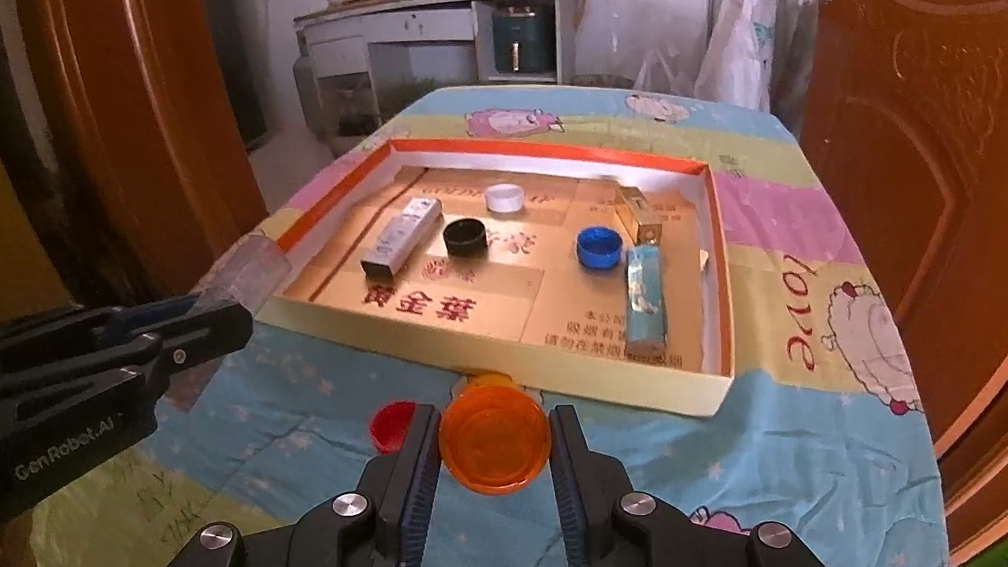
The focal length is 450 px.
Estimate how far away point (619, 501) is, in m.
0.08
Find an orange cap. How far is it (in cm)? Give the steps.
Pixel: (496, 435)
Opposite edges: (494, 385), (494, 494)
Span in the image = 494 − 385 = 109 px
Actual span ≈ 2.9 cm
Depth = focal length × actual span / span in the image = 450 × 2.9 / 109 = 12.0 cm
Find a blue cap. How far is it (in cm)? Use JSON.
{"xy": [598, 246], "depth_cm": 29.3}
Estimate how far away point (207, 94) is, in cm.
29.6
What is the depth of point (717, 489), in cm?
17.3
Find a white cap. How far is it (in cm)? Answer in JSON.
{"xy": [504, 196], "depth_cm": 34.1}
